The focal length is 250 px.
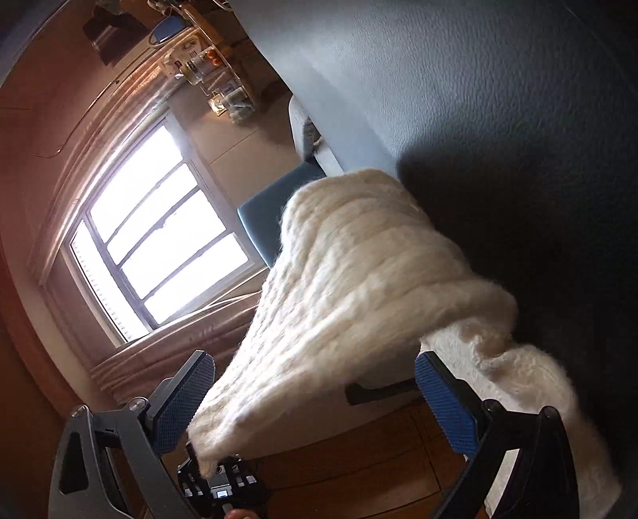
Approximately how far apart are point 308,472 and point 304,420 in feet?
1.52

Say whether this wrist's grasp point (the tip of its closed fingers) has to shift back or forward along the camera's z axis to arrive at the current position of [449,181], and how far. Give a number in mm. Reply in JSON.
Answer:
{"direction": "back", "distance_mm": 35}

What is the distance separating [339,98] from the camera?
14.4cm

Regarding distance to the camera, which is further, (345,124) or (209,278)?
(209,278)

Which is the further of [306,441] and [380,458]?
[306,441]

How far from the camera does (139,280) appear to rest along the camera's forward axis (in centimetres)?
136.4

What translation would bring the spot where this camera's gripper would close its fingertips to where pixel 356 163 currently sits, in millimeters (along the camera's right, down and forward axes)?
(41, -152, 96)

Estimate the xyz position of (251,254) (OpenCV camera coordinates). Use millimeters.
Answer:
(-336, -130, 1284)

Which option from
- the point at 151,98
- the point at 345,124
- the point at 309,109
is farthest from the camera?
the point at 151,98

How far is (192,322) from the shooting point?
1.20 m

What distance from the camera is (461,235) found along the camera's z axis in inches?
4.41

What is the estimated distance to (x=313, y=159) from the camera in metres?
0.79

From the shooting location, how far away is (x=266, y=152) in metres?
1.06

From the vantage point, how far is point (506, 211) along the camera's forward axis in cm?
6.6

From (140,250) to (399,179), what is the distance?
1651 mm

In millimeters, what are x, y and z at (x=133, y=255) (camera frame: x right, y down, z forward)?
(-1201, -153, 1305)

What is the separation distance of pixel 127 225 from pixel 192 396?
169.7 cm

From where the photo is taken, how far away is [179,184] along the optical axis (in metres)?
1.17

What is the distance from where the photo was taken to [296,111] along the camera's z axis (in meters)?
0.39

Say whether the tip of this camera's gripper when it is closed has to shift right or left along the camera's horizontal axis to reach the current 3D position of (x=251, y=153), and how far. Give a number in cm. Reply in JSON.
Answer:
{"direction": "left", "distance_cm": 30.8}

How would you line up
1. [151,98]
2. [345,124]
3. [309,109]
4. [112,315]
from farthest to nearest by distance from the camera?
1. [112,315]
2. [151,98]
3. [309,109]
4. [345,124]

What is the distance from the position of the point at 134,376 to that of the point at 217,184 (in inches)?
55.29

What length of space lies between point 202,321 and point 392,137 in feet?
4.21

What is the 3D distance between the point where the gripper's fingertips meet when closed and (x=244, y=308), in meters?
1.10

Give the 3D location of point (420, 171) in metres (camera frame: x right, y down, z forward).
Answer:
(0.057, -0.058, 0.115)

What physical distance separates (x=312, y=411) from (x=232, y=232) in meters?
1.25

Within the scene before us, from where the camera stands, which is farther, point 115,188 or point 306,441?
point 306,441
